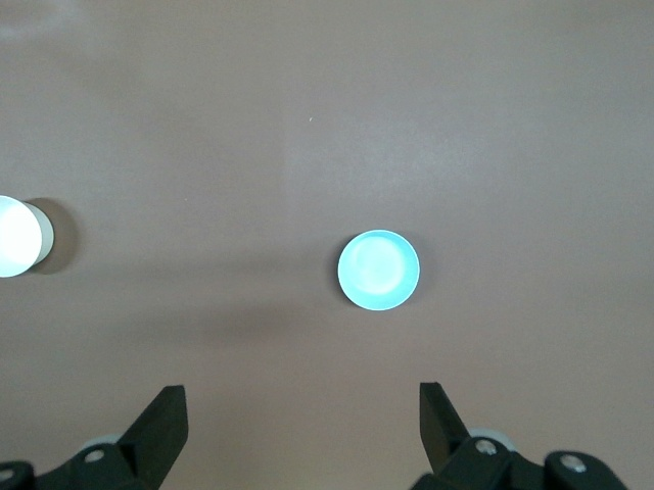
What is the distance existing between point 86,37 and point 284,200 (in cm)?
37.8

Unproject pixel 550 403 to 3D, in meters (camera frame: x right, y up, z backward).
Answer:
(0.361, -0.258, -0.642)

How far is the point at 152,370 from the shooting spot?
2.090ft

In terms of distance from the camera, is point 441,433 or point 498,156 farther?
point 498,156

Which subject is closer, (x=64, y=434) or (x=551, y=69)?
(x=551, y=69)

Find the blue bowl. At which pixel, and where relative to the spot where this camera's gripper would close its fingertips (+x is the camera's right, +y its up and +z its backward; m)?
(378, 270), offset (0.086, 0.024, -0.445)

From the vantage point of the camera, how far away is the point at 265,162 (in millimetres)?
600

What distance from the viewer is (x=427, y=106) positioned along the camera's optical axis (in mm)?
590

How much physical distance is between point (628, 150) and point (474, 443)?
67.4 centimetres

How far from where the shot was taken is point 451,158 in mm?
599

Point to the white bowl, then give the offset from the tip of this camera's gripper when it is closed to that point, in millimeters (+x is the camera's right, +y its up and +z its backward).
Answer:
(14, 237), offset (-453, 73, -414)

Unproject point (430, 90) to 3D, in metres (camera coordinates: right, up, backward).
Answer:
(0.151, 0.233, -0.587)

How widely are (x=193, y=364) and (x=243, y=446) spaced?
0.16 m

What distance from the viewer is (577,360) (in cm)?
63.4

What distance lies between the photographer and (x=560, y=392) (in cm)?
64.0

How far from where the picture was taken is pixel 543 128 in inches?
23.36

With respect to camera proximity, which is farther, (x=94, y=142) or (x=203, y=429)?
(x=203, y=429)

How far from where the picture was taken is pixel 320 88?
0.59 m

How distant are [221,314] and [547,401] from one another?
548 mm
